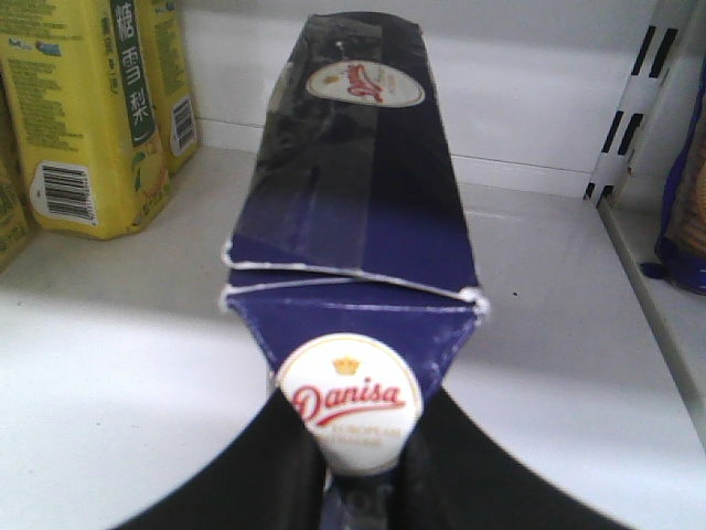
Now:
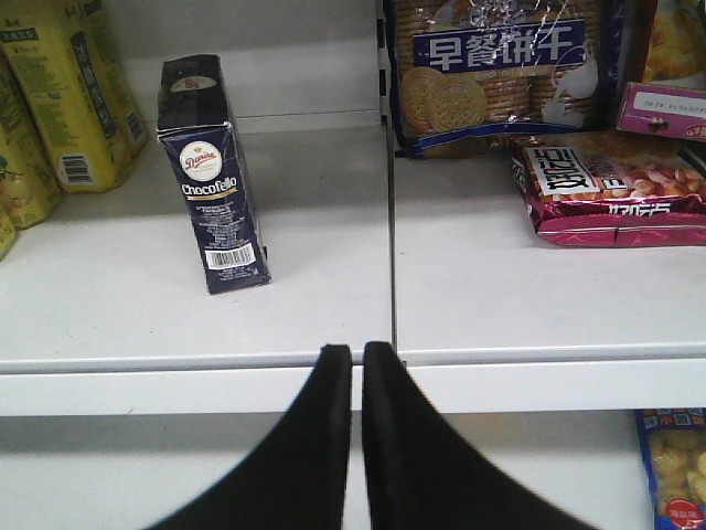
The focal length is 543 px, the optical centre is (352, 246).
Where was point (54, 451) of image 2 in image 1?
out of view
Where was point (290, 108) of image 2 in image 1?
hidden
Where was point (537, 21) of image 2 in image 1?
out of view
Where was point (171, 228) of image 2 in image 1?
[231, 365]
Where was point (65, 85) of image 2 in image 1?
[74, 32]
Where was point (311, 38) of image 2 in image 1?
[521, 35]
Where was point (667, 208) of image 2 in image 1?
out of view
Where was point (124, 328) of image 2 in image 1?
out of view
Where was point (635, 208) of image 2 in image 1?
out of view
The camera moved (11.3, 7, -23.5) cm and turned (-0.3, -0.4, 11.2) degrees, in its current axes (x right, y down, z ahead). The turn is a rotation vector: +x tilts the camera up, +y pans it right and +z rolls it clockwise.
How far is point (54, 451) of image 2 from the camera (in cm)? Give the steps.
Same point in image 1: out of view, so can't triangulate
Estimated depth ≈ 63.8 cm
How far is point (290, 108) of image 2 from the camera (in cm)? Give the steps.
Same point in image 1: hidden, so can't triangulate
Estimated depth ≈ 58.8 cm
